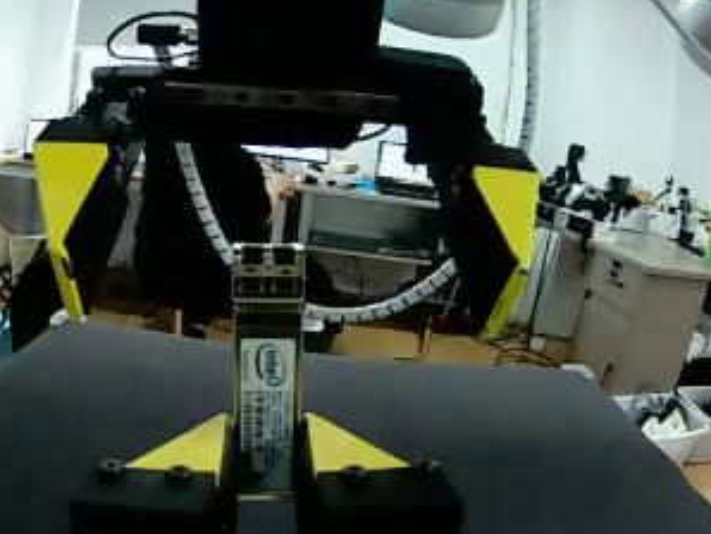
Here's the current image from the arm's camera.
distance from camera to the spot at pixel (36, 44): 250.0 cm
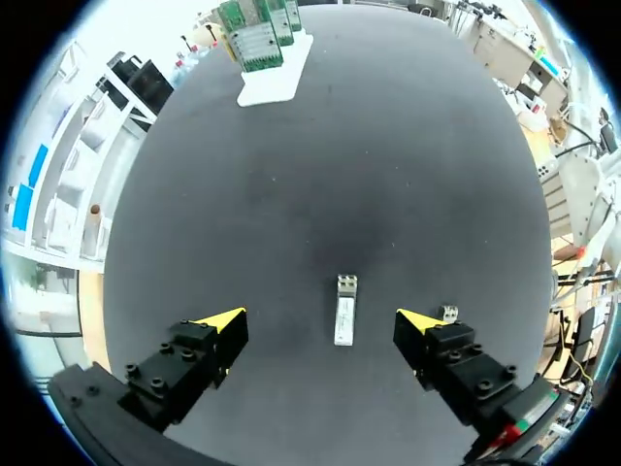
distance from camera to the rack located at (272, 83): 22.0 cm
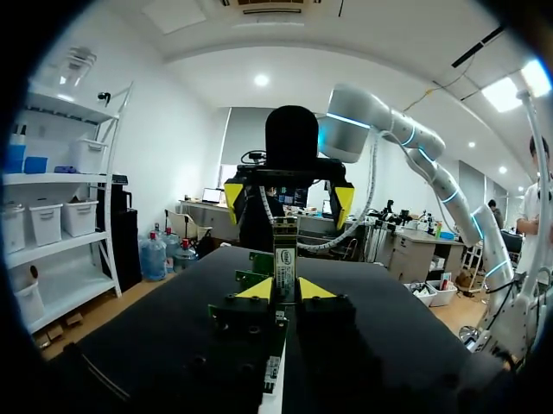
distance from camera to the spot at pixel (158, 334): 18.9 cm
